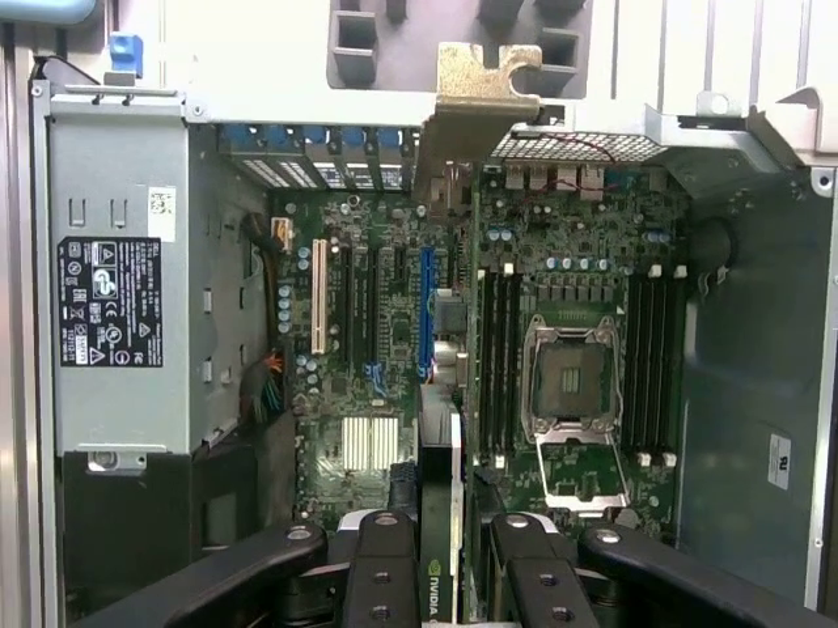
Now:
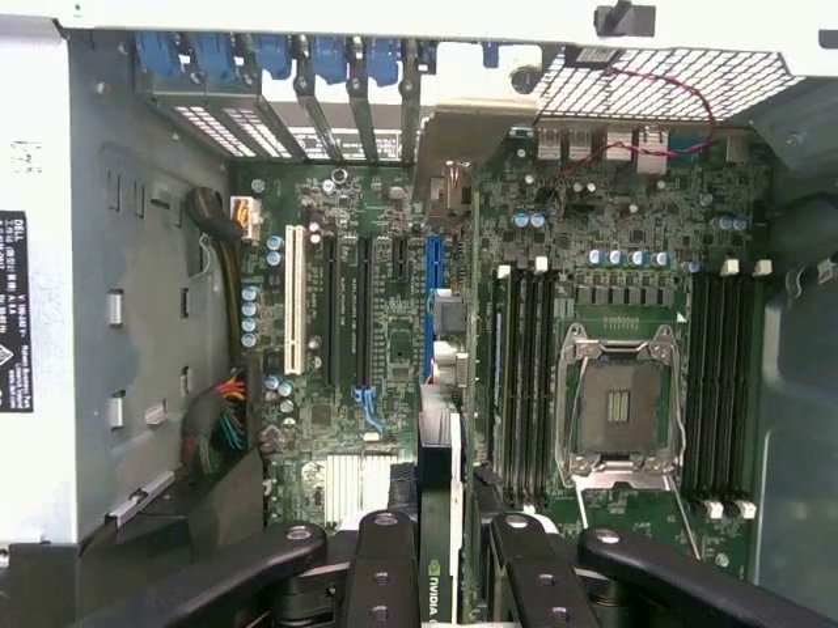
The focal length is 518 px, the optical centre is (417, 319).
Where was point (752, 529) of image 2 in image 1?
[676, 476]
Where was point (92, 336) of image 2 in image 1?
[196, 319]
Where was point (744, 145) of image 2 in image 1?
[663, 178]
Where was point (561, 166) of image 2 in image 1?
[525, 193]
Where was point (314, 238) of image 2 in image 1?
[334, 249]
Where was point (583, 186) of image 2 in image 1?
[541, 208]
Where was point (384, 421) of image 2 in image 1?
[388, 391]
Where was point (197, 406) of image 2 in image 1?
[250, 373]
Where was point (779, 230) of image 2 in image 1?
[694, 243]
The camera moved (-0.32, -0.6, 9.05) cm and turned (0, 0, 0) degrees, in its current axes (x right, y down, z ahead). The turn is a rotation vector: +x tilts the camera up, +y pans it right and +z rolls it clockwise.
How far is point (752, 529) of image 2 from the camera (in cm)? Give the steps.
In image 1: (676, 476)
Lens distortion: small
Corrected for the turn = (676, 476) rotated by (0, 0, 0) degrees = (676, 476)
Disparity in x = 676 - 752 = -76 px
Pixels from centre = 676 - 417 = 259 px
Depth = (focal length × move right - pixels from centre × move ahead) / disparity = (518 × (-0.32) - 259 × 9.05) / (-76) = (-165.76 - 2343.95) / (-76) = -2509.71 / (-76) = 33.0 cm
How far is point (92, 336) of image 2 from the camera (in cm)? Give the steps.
In image 1: (196, 319)
Lens distortion: small
Corrected for the turn = (196, 319) rotated by (0, 0, 0) degrees = (196, 319)
Disparity in x = 196 - 92 = 104 px
Pixels from centre = 196 - 417 = -221 px
Depth = (focal length × move right - pixels from centre × move ahead) / disparity = (518 × (-0.32) - (-221) × 9.05) / 104 = (-165.76 - (-2000.05)) / 104 = 1834.29 / 104 = 17.6 cm
